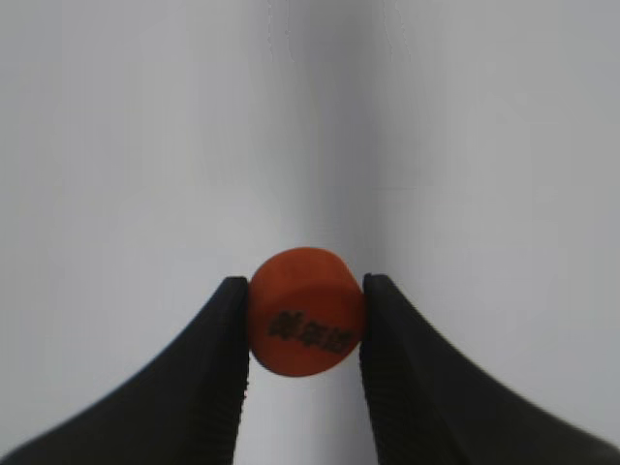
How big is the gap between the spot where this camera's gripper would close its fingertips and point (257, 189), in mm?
174

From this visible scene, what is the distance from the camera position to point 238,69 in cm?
28.1

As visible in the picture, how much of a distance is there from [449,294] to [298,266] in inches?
8.41

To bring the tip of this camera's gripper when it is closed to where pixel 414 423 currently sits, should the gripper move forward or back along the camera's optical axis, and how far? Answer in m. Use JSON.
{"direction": "back", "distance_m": 0.050}

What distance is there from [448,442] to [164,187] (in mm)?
253

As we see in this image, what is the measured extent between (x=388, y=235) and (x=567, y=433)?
233 mm

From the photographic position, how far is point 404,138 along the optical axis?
0.289 metres

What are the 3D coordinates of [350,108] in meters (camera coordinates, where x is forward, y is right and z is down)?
(0.286, 0.023, -0.064)

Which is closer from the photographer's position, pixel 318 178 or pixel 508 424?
pixel 508 424

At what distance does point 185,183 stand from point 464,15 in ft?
0.638

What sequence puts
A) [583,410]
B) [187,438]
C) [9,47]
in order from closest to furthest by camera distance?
1. [187,438]
2. [9,47]
3. [583,410]

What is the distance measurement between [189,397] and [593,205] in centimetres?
29.9

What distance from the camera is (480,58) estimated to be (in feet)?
0.943

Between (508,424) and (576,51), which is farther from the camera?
(576,51)

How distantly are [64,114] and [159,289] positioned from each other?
116 mm

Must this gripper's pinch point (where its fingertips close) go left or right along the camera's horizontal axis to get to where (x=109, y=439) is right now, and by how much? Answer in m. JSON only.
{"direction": "left", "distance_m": 0.024}

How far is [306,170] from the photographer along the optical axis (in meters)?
0.288

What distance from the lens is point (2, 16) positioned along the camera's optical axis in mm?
274

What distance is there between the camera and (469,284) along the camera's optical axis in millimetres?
297

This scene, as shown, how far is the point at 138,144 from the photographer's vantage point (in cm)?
28.2

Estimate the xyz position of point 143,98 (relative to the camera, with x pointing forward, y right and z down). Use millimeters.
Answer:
(280, -99, -69)

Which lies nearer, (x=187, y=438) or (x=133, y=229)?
(x=187, y=438)

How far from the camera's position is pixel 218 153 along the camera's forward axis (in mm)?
285

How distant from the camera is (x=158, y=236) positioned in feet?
0.941

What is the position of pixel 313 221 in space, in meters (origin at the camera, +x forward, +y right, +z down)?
(0.290, 0.001, 0.004)

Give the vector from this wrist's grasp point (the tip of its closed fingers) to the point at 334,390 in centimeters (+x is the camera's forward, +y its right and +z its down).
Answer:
(17.8, 1.5, 8.5)

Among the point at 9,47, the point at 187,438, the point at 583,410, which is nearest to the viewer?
the point at 187,438
